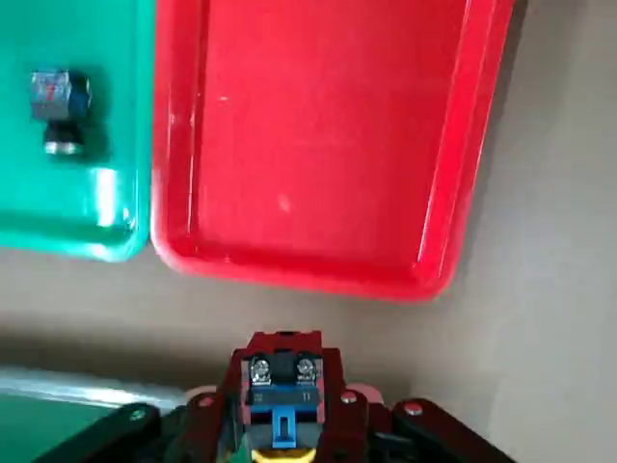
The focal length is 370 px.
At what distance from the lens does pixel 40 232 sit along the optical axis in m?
0.332

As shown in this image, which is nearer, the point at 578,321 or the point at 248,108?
the point at 248,108

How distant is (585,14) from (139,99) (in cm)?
36.5

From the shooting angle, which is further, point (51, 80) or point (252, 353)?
point (51, 80)

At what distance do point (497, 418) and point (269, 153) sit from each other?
34.7 cm

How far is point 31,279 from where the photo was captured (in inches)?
14.53

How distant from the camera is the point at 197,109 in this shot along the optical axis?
0.322 m

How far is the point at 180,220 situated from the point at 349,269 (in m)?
0.158

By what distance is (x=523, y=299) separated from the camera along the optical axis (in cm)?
34.9

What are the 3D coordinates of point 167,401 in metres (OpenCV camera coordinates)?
(-0.122, 0.144, 0.317)

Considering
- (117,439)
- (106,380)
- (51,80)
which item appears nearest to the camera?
(117,439)

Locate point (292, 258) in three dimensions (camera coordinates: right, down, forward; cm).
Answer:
(-1.6, 2.3, 33.8)

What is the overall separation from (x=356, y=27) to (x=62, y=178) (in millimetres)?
296

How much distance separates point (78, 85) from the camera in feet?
1.017

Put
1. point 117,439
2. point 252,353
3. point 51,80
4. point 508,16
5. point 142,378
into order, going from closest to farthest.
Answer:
1. point 117,439
2. point 252,353
3. point 508,16
4. point 51,80
5. point 142,378

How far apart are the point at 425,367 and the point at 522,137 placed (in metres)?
0.232

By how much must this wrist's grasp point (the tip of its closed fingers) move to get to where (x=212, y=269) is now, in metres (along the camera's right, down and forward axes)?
(-0.076, -0.023, 0.168)

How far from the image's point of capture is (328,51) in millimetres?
309

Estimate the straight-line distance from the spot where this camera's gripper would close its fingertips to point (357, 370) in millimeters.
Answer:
239

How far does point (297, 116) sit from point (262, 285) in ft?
0.524

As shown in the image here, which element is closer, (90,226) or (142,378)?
(90,226)

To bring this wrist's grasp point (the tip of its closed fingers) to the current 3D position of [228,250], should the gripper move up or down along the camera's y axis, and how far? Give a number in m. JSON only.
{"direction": "up", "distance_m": 0.039}

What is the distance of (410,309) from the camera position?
0.356m

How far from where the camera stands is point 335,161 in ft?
1.074

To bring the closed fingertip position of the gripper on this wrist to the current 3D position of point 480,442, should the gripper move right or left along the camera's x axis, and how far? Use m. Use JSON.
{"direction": "right", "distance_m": 0.049}

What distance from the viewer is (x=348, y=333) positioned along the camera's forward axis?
0.365 m

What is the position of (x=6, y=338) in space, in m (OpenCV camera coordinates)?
(-0.314, 0.109, 0.384)
